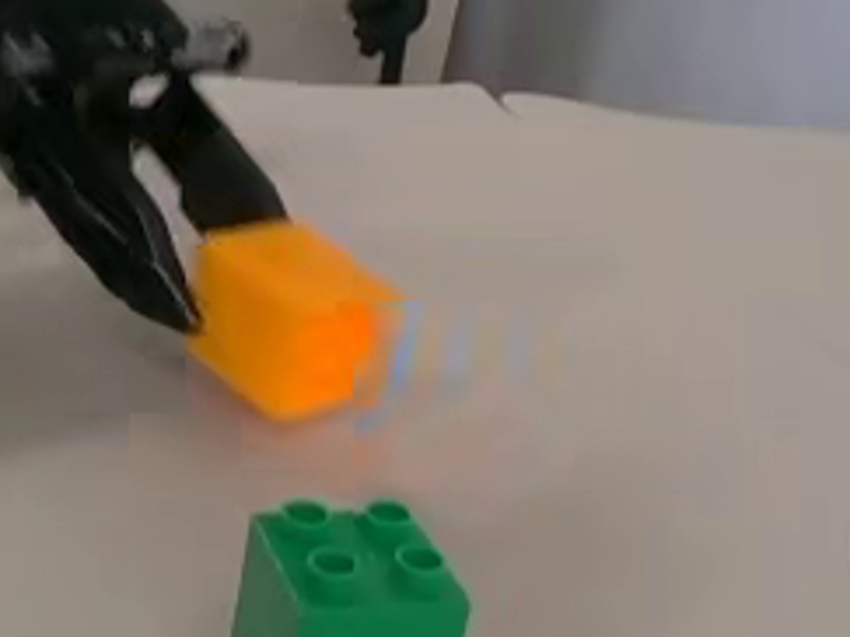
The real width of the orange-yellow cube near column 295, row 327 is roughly 5 cm.
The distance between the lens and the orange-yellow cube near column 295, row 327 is 34 cm.
